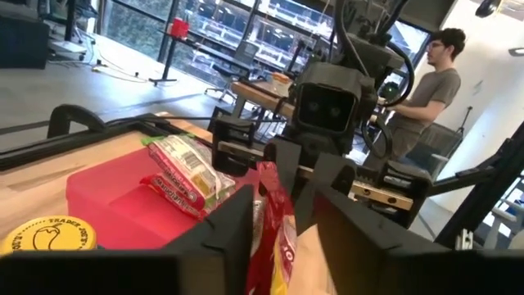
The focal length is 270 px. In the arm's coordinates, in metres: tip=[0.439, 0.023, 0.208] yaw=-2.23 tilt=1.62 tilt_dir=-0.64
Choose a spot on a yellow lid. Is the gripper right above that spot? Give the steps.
Yellow lid: at (45, 236)
Where the gripper would land: (274, 225)
Error right in the image ≈ -0.120 m
Error up in the image ≈ 0.044 m, ignoring height (the point only appears below the landing spot because of the viewpoint)
Image right, in the arm's axes = (cos(yaw), sin(yaw)) = (cos(-2.23), sin(-2.23)) = (-0.612, -0.790)
Image up, in the arm's axes = (-sin(yaw), cos(yaw)) = (0.790, -0.612)
Move = error right × image right + error up × image up = -0.120 × (-0.612, -0.790) + 0.044 × (0.790, -0.612) = (0.108, 0.068) m
Goal = tip + move = (0.439, 0.023) + (0.108, 0.068) = (0.547, 0.091) m
Length of the move = √(0.108² + 0.068²) = 0.128 m
Lined up (within 0.02 m)? 0.128 ≥ 0.02, so no
